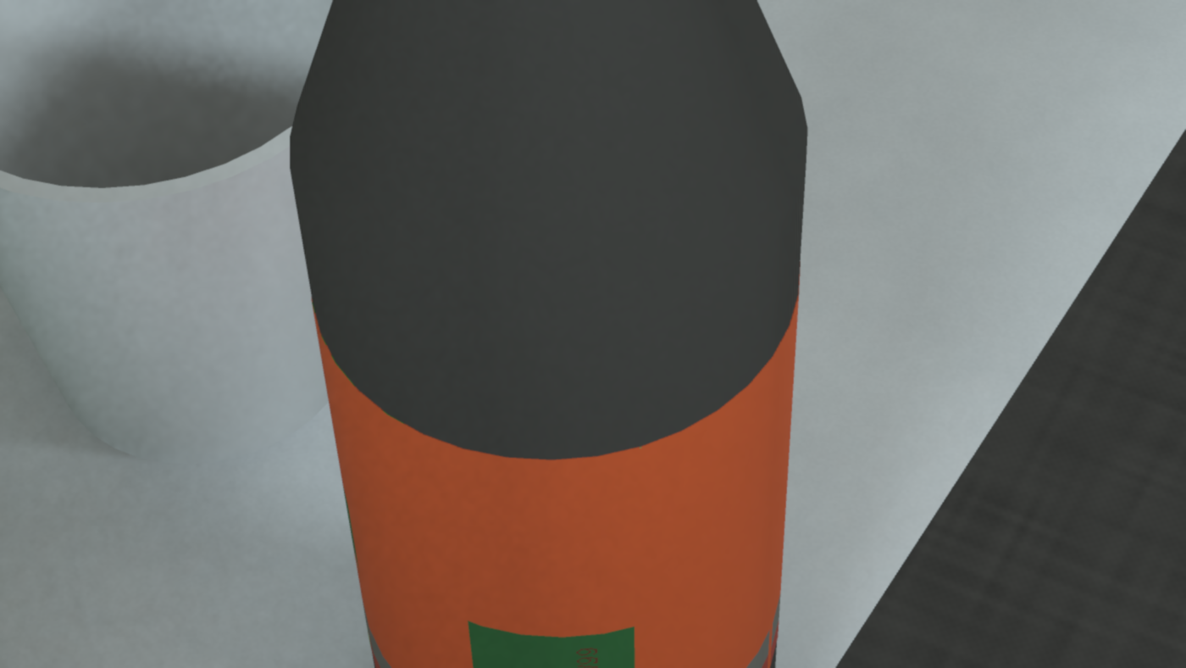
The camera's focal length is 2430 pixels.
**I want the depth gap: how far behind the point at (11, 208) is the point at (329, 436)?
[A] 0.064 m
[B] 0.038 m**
A

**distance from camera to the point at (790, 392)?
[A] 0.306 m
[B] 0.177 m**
A

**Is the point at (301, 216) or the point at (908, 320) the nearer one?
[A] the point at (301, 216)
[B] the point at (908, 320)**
A

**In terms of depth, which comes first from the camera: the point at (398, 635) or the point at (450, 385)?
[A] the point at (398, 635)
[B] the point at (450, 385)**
B

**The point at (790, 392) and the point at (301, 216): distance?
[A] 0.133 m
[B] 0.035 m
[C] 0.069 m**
C

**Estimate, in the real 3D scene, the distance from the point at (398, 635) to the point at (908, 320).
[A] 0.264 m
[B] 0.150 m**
B

